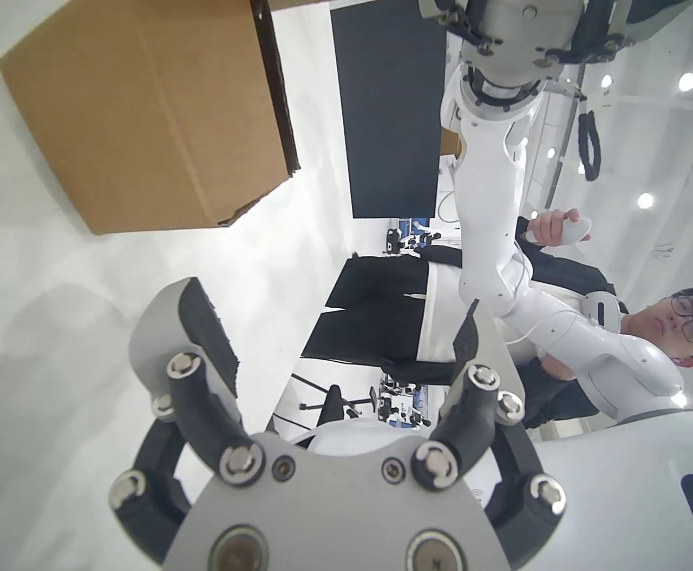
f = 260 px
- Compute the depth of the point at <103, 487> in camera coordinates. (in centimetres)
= 12.8
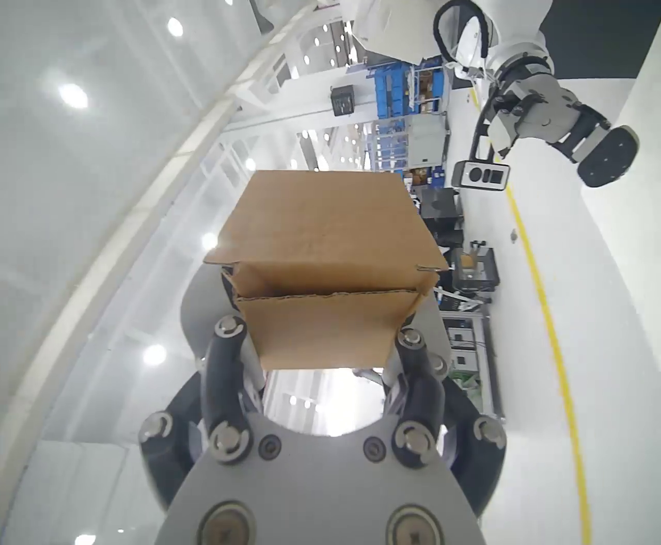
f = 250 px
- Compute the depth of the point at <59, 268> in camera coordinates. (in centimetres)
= 367.0
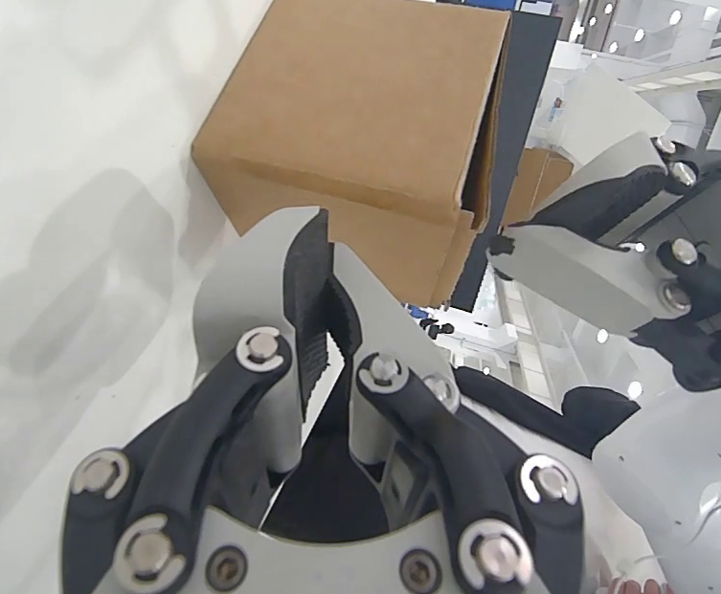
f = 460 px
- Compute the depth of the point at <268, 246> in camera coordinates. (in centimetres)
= 9.7
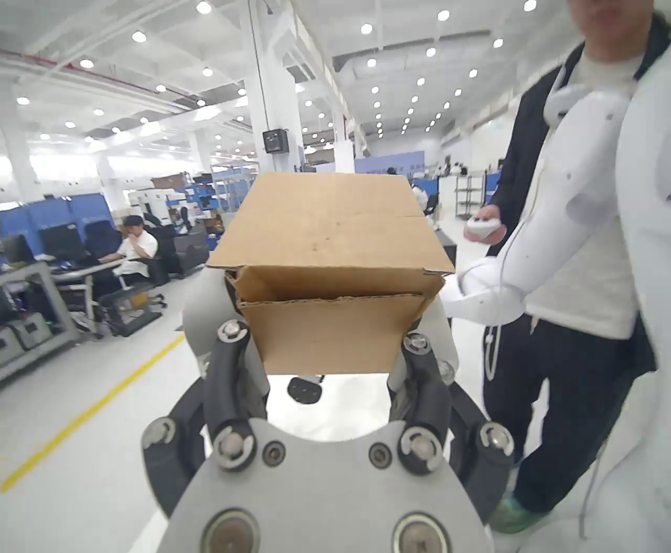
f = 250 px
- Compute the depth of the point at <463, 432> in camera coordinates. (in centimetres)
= 7.6
